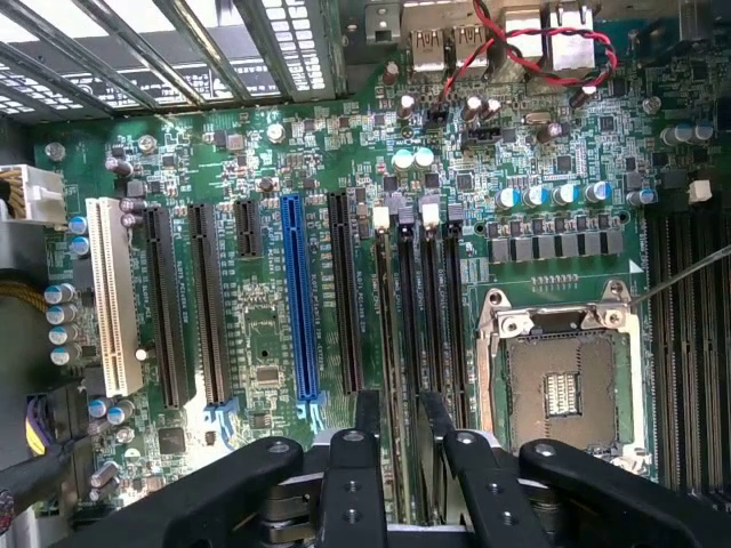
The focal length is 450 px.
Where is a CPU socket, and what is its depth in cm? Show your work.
Location: (560, 381)
Endpoints: (478, 385), (645, 376)
Size in the image = sqrt((645 - 478)^2 + (385 - 376)^2) = 167 px
Actual size: about 8.0 cm
Distance = focal length * actual size / size in the image = 450 * 8.0 / 167 = 21.6 cm
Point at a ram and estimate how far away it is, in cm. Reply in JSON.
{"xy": [388, 332], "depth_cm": 20.7}
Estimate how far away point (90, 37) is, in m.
0.137
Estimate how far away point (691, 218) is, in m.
0.202
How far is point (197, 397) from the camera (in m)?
0.210
